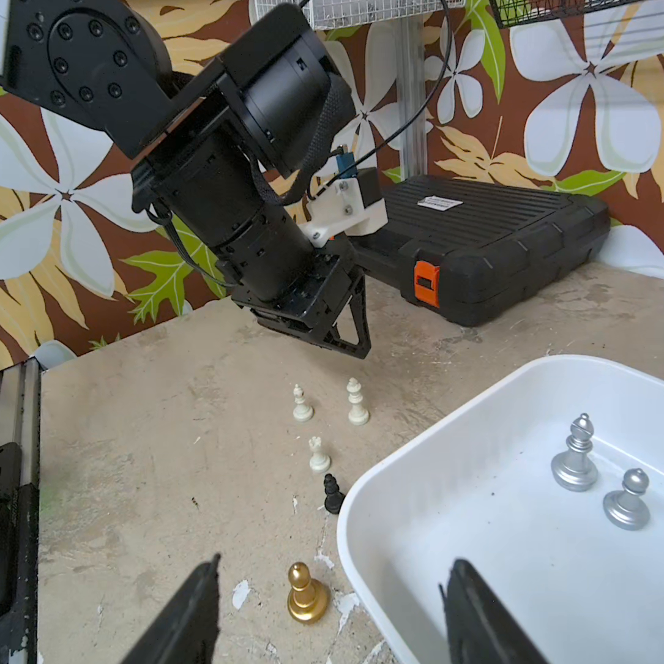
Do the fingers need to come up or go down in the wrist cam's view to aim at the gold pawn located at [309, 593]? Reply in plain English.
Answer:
Down.
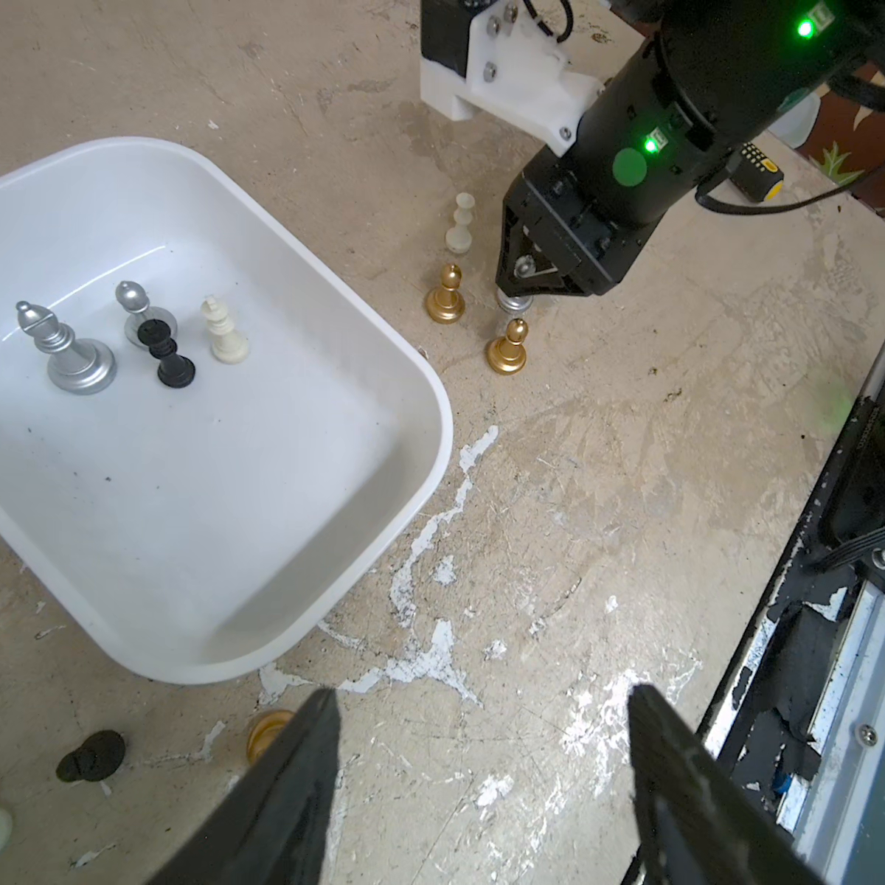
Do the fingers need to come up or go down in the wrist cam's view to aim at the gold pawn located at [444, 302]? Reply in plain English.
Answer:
Up.
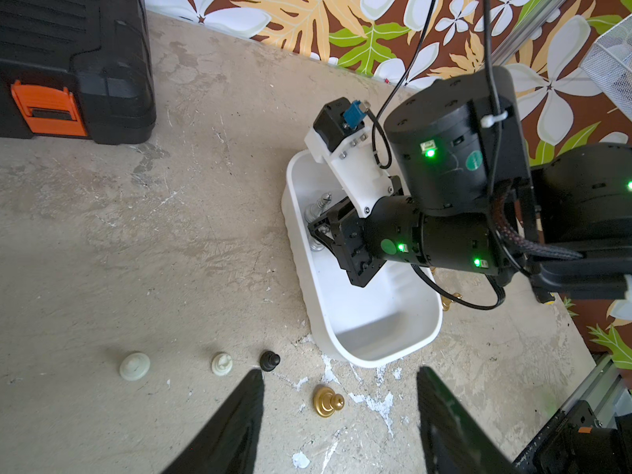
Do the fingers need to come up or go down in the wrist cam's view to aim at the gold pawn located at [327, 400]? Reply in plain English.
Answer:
Down.
